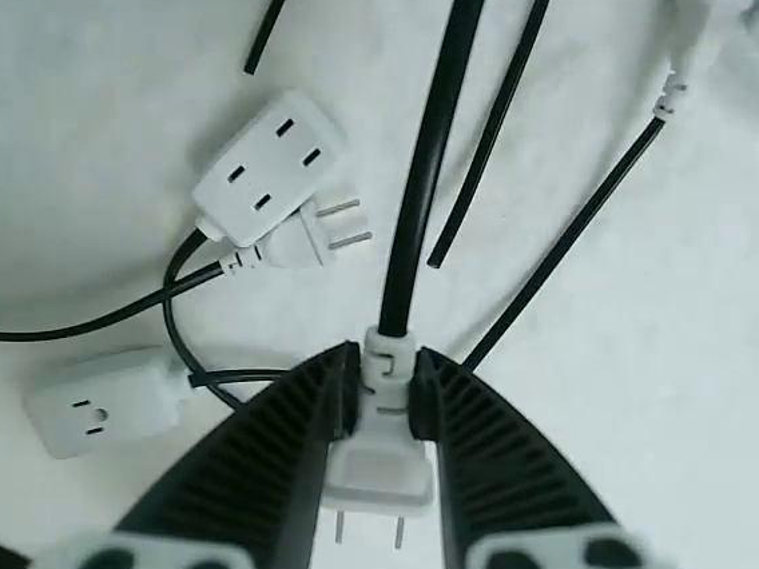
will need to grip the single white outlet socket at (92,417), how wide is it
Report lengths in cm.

roughly 3.4 cm

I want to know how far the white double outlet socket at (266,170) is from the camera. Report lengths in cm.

Maybe 18.7 cm.

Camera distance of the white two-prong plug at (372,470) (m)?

0.129 m or so.

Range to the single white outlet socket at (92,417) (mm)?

215 mm, roughly.

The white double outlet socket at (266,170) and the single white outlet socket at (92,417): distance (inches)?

They're about 4.4 in apart.

